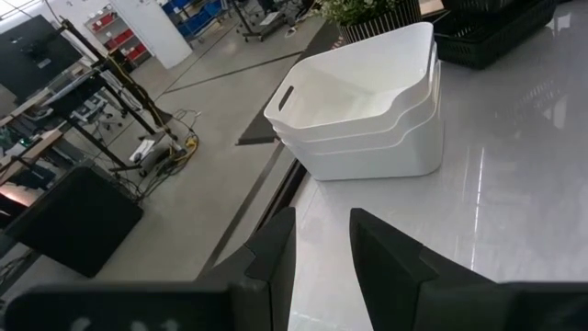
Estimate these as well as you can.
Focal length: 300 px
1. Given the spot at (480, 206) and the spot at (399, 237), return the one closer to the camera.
The spot at (399, 237)
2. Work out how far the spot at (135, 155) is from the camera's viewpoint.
307.2 centimetres
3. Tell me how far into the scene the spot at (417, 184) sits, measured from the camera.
35.1 centimetres
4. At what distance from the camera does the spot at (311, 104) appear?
45.1 centimetres
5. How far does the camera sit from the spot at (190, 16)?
497.8 centimetres
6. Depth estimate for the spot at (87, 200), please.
213.9 centimetres
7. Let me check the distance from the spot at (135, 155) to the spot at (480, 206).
334.3 centimetres
